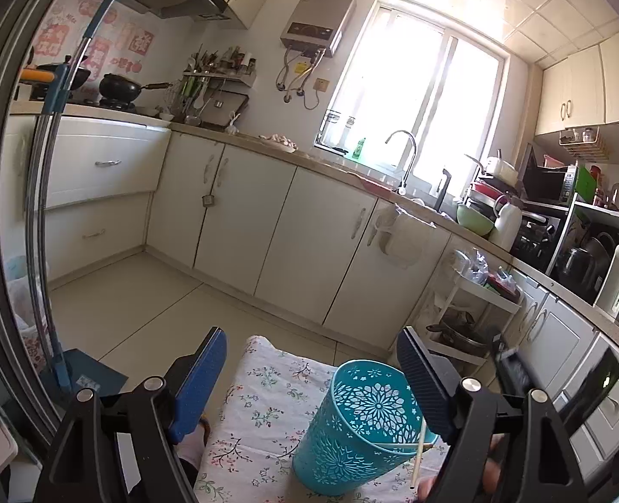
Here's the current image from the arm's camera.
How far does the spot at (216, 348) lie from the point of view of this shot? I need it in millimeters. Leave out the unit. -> 101
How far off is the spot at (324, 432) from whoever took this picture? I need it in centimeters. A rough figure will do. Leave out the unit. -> 21
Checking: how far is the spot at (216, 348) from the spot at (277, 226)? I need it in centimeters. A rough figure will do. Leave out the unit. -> 108
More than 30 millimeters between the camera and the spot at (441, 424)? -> Yes
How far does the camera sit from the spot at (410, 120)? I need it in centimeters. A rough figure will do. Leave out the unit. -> 150
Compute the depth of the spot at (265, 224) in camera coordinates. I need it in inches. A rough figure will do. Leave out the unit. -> 46
